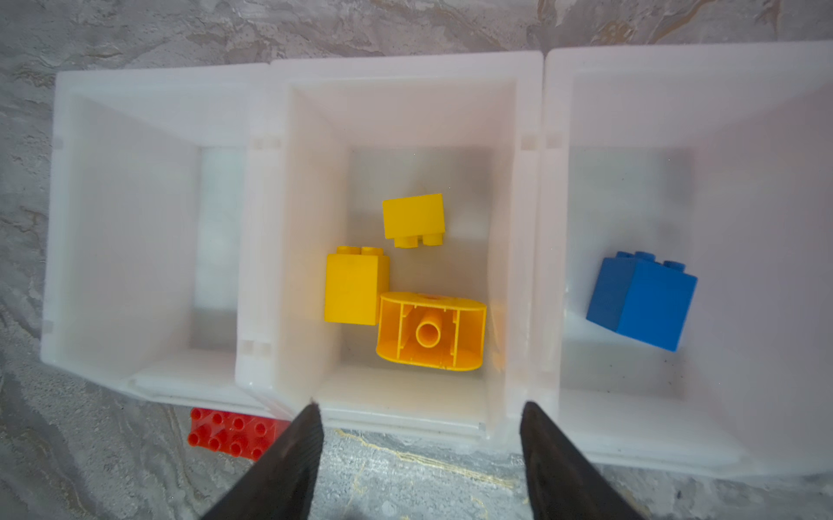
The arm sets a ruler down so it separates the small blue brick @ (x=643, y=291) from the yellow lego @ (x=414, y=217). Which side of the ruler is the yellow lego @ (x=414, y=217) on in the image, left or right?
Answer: left
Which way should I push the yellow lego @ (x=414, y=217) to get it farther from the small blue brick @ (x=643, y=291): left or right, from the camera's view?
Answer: left
